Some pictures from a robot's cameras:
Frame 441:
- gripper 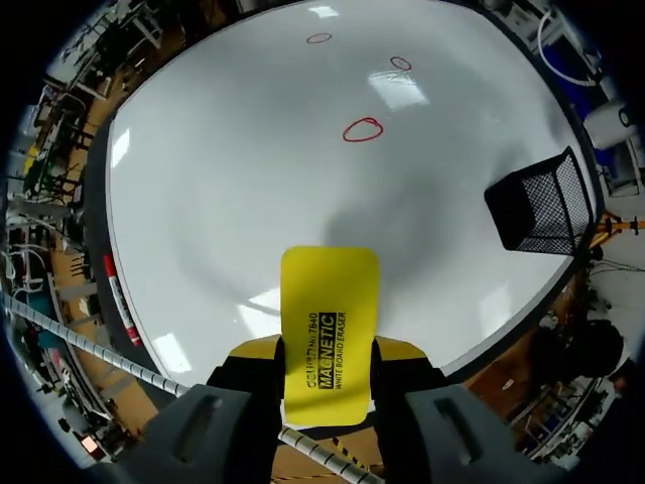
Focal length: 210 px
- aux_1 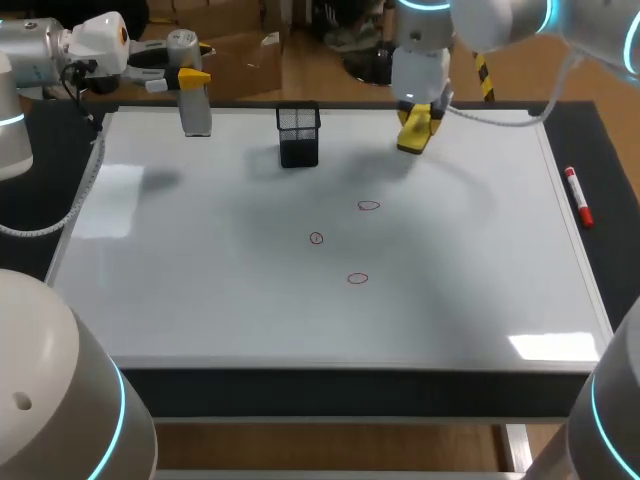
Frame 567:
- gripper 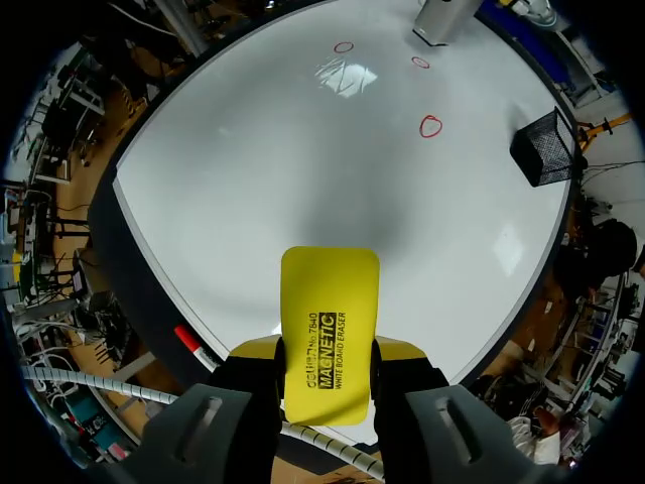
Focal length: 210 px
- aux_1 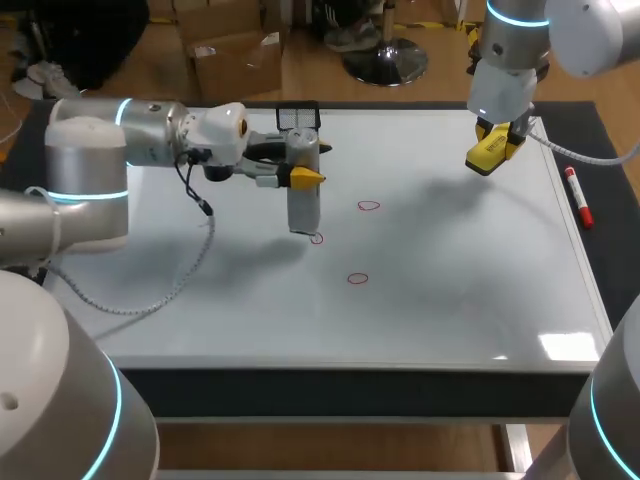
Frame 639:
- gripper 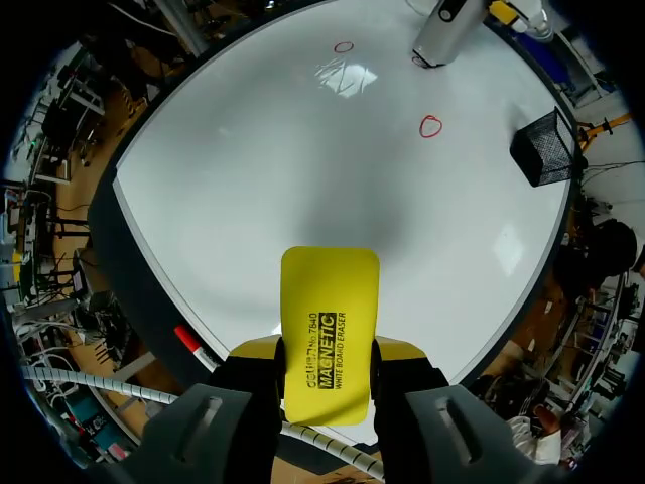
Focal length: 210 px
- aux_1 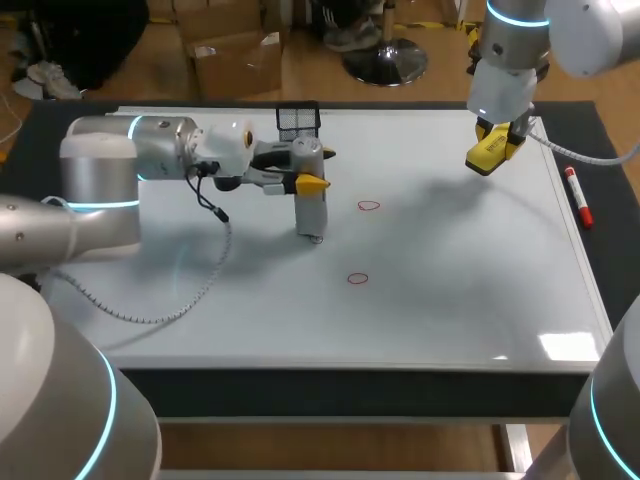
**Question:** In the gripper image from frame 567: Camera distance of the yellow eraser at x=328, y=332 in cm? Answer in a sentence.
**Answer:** The camera sees the yellow eraser at x=328, y=332 at a depth of 9.1 cm.

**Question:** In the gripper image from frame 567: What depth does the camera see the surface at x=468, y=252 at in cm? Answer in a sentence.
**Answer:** Seen from the camera, the surface at x=468, y=252 lies at a depth of 19.8 cm.

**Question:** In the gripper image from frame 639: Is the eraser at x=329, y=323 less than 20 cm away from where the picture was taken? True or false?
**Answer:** True

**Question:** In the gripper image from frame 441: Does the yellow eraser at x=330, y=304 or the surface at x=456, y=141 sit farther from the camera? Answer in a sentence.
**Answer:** Of the yellow eraser at x=330, y=304 and the surface at x=456, y=141, the camera is farther from the surface at x=456, y=141.

